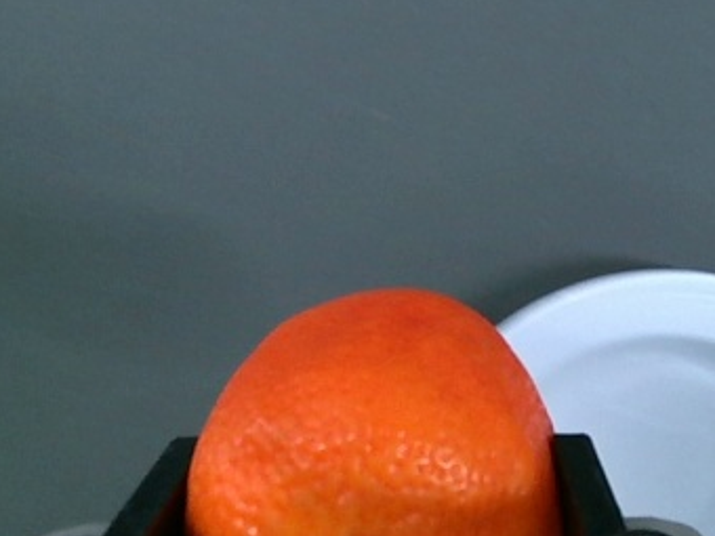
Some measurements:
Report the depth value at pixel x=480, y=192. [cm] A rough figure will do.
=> 36
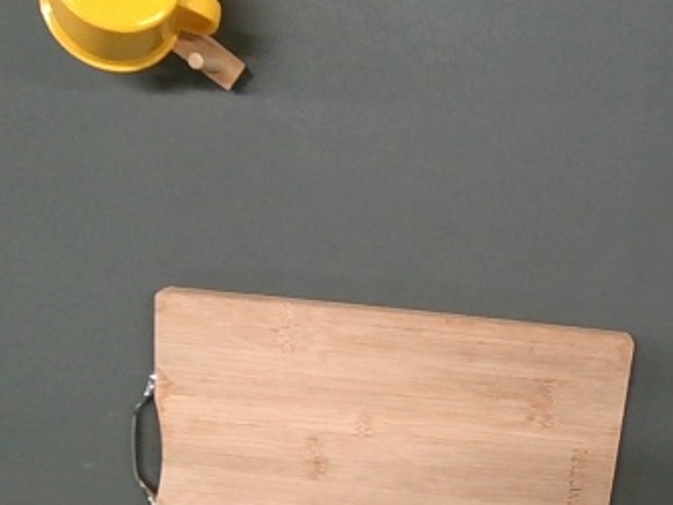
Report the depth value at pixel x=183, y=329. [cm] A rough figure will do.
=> 57
